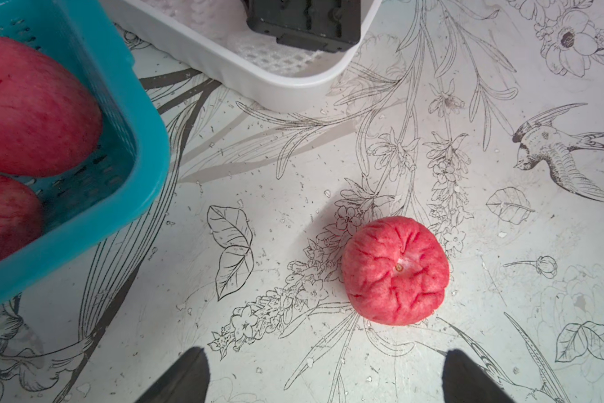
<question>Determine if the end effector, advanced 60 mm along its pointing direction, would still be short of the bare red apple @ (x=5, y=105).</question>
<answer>yes</answer>
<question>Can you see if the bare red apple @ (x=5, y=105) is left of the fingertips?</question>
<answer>yes</answer>
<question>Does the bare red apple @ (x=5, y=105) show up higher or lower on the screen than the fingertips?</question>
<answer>higher</answer>
